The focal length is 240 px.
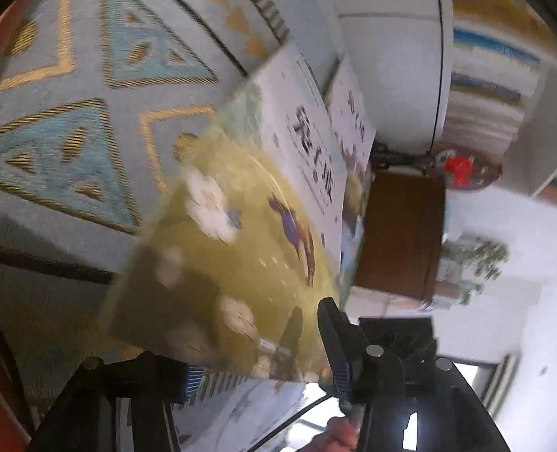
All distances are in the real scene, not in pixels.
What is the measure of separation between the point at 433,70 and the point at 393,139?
0.244 metres

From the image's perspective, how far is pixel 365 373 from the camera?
2.81 inches

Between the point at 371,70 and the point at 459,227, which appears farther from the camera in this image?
the point at 459,227

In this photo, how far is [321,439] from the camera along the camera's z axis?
0.159m

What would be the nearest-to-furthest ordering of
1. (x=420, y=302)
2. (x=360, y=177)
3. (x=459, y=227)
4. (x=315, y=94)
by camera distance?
(x=315, y=94)
(x=360, y=177)
(x=420, y=302)
(x=459, y=227)

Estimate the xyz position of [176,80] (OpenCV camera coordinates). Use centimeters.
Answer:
(-4.2, -6.3, 8.4)

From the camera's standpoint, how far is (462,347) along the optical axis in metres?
1.044

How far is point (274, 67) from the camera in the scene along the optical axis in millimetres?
138

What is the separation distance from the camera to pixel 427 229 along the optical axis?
1.934 ft

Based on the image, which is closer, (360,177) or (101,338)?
(101,338)

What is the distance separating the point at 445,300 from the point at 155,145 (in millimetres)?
1014

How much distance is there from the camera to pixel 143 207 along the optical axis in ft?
0.276

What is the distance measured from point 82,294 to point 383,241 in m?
0.674

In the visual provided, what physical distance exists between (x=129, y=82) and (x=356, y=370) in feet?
0.438

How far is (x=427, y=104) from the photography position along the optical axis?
39.0 cm

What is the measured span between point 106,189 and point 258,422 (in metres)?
0.311

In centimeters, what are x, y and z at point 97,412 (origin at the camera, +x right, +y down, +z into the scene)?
(-5.2, 5.3, 3.8)

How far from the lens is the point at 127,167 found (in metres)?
0.074

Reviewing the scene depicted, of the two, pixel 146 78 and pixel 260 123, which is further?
pixel 260 123

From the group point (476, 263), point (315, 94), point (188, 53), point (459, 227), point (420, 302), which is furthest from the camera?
point (476, 263)

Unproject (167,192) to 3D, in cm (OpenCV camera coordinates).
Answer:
(-4.5, -1.4, 9.2)

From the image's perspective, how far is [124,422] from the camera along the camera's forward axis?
7.2 cm

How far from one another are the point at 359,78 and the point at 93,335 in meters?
0.528
